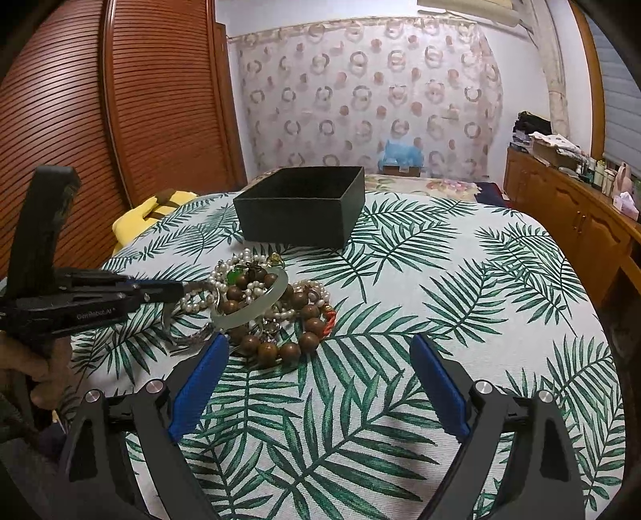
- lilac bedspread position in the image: no lilac bedspread in view
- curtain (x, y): 369,92
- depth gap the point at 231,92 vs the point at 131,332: 155.2 centimeters
